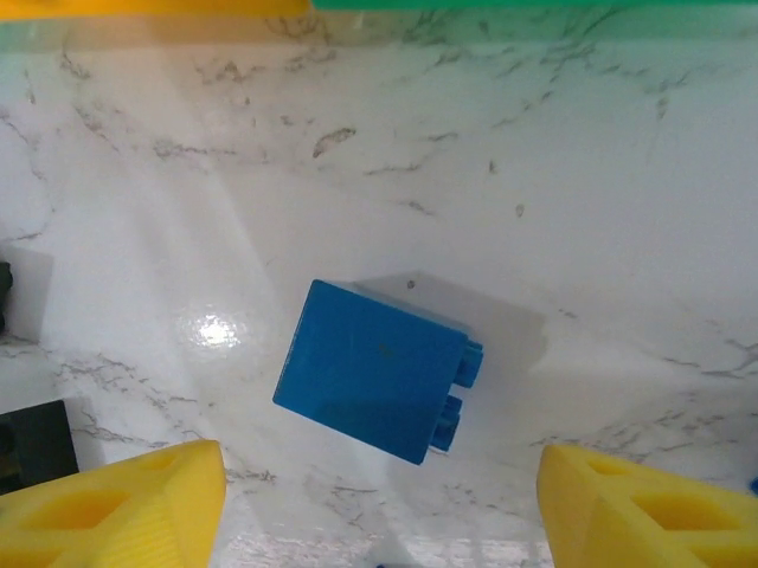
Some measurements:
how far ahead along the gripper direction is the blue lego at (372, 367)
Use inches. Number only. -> 0.8
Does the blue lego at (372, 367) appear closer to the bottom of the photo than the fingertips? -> no
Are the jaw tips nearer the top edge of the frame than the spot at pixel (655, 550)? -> yes
